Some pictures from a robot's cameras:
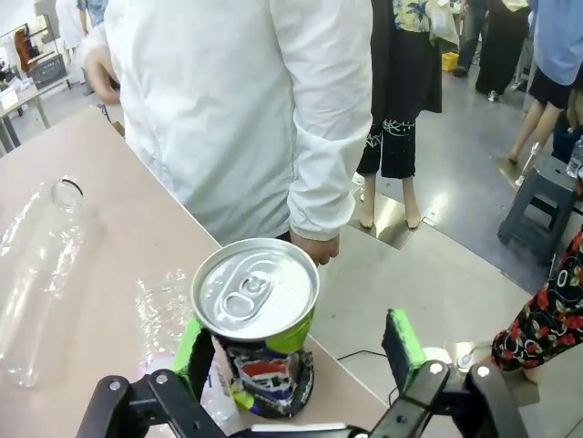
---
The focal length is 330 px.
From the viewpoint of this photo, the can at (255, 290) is 132 mm away.
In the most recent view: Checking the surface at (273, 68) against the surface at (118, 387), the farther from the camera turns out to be the surface at (273, 68).
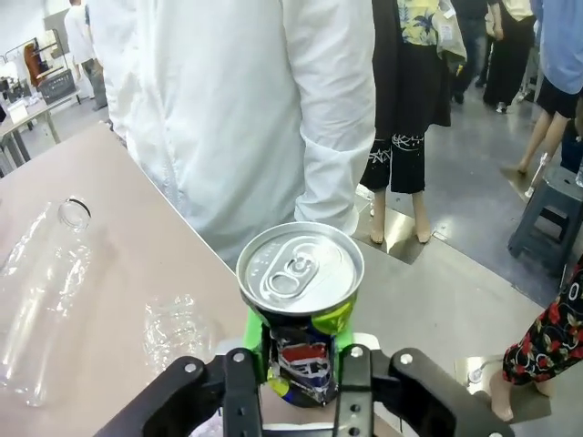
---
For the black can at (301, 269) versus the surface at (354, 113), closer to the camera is the black can at (301, 269).
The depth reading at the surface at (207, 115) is 372 mm.
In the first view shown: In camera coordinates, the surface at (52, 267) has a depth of 290 mm.
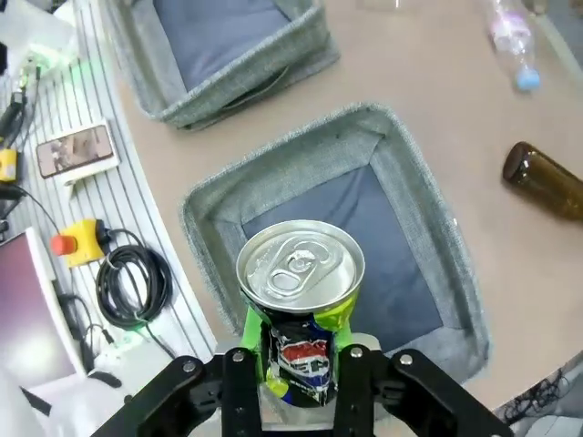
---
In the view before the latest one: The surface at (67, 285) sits 293 mm from the camera.
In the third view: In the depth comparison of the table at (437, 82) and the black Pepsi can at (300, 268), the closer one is the black Pepsi can.
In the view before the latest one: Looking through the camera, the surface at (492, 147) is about 2100 mm away.
